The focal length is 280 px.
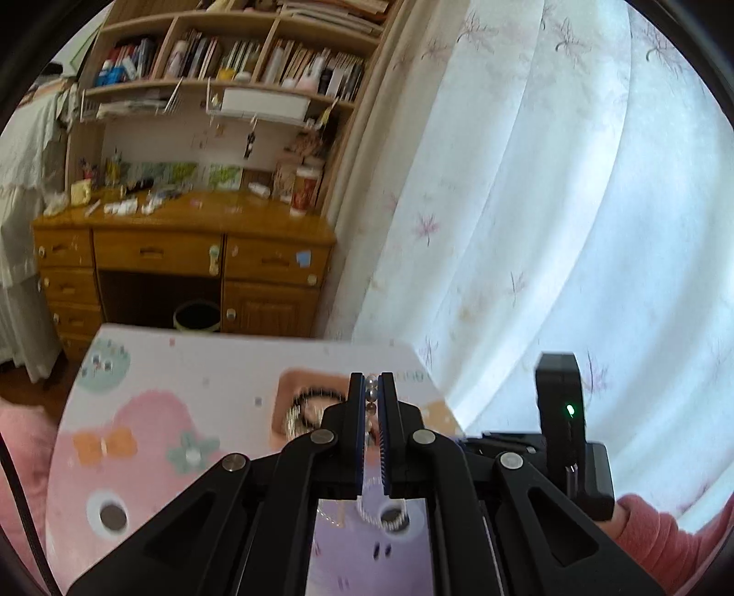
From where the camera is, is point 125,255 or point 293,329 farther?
point 293,329

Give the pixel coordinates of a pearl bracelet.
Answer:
[383, 513]

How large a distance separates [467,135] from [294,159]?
84.9 cm

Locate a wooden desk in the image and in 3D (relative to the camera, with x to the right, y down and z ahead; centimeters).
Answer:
(183, 256), at (-55.9, -16.8, 72.5)

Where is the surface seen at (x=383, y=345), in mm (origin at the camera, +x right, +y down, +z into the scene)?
(38, 75, 603)

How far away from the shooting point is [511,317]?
1.309ft

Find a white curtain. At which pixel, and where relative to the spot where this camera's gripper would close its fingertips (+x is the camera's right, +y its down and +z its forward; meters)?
(550, 229), offset (0.264, -0.152, 0.196)

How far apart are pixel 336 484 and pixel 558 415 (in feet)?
0.43

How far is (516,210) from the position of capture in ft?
1.18

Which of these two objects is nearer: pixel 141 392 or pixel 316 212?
pixel 141 392

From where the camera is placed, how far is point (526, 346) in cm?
36.0

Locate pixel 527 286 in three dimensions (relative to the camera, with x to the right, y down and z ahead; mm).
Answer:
(244, -37, 375)

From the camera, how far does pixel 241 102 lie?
27.12 inches

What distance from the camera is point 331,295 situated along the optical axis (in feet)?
3.07

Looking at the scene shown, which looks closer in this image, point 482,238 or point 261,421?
point 261,421

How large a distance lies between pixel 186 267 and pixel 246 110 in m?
0.56

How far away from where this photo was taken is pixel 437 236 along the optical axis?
0.56 m

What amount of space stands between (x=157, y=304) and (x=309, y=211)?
859 mm

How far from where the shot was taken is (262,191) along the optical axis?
1.08m

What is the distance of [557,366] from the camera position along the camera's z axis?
0.431 feet
